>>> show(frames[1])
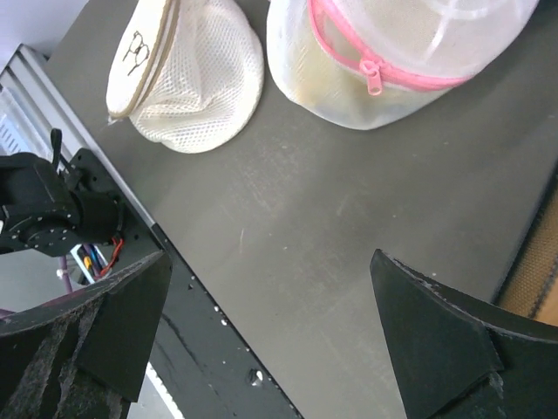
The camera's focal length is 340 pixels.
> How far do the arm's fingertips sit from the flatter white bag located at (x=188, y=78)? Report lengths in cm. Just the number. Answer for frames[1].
26.6
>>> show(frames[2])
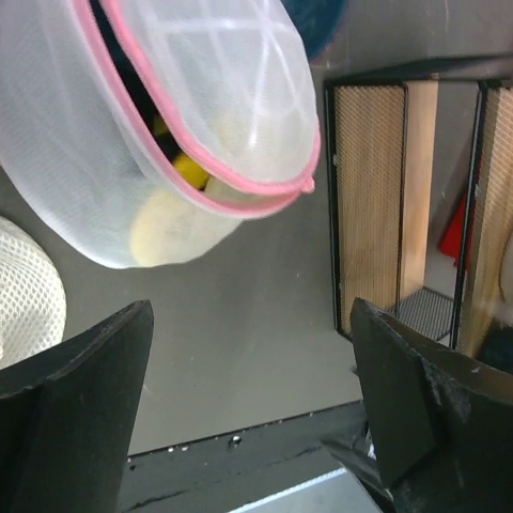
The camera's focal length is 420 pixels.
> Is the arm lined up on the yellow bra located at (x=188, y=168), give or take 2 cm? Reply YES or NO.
NO
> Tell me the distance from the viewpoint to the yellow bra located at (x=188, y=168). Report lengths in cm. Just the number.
20.3
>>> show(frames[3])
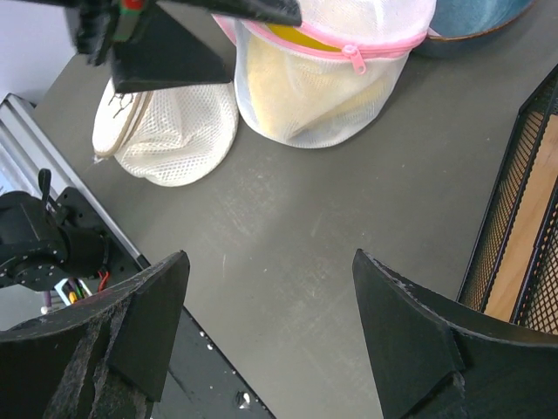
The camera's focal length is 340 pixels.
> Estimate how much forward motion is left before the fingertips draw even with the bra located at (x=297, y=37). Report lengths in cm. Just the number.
17.5
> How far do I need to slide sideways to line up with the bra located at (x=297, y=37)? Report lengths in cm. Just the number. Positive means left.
-1.7
